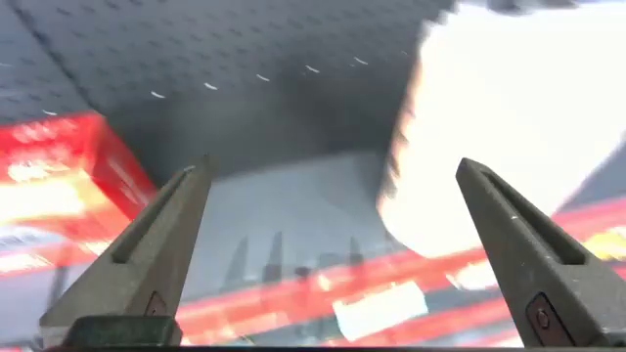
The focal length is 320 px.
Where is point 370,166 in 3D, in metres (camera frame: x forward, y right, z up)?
(0.379, 0.068, 0.018)

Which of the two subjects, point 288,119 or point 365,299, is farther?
point 288,119

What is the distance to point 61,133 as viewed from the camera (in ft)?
0.839

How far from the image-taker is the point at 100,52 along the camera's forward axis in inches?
14.98

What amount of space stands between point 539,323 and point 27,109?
0.553m

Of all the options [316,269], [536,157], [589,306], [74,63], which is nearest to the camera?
[589,306]

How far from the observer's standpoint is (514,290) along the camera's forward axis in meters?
0.097

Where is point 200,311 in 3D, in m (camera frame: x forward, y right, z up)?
(0.287, -0.100, -0.115)

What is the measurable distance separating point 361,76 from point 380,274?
0.947ft

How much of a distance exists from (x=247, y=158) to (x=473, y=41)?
0.921ft

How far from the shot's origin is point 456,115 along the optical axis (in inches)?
7.40

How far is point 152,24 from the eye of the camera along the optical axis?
372 mm

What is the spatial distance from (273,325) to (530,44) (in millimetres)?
302

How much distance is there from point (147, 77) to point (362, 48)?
0.287 meters

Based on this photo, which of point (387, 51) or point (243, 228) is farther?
point (387, 51)

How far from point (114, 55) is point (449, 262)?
17.55 inches

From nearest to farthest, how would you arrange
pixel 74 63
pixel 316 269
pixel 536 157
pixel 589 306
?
1. pixel 589 306
2. pixel 536 157
3. pixel 316 269
4. pixel 74 63

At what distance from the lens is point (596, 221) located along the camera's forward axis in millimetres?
341

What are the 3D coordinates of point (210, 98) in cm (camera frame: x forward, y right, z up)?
(45.1, -14.3, 11.7)

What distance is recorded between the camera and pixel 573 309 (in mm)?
73

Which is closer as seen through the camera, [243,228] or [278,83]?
[243,228]

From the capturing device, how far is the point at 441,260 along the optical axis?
32.0cm

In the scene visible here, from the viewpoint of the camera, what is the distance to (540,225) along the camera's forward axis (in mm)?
96
